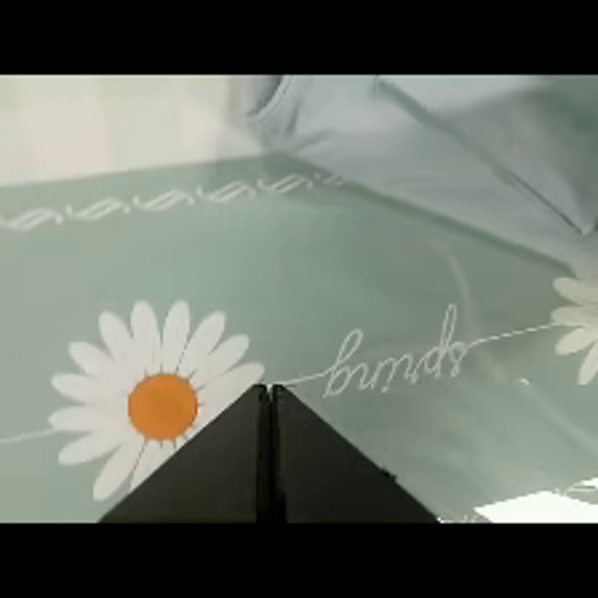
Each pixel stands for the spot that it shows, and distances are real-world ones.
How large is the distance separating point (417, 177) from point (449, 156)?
0.084 ft

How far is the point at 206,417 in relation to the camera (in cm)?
35.4

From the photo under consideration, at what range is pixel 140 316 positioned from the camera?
1.118ft

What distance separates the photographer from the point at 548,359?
0.412m

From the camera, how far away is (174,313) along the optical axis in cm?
34.5

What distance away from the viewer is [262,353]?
0.360 m

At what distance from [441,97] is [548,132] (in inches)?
3.04

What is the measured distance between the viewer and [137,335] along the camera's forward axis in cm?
34.0

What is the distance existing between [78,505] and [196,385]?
0.087m

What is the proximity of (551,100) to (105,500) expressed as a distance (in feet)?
1.180

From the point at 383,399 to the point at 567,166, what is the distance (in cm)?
19.2

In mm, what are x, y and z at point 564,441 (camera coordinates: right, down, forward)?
(187, 87, 419)

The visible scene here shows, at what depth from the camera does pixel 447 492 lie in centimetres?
39.7

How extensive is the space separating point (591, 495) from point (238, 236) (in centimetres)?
29.2

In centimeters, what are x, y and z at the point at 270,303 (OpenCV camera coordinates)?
(-0.4, -0.4, 36.0)

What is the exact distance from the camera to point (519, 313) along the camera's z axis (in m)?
0.404

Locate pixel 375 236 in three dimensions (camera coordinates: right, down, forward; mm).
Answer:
(57, -43, 376)

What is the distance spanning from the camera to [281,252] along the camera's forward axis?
36.1 centimetres
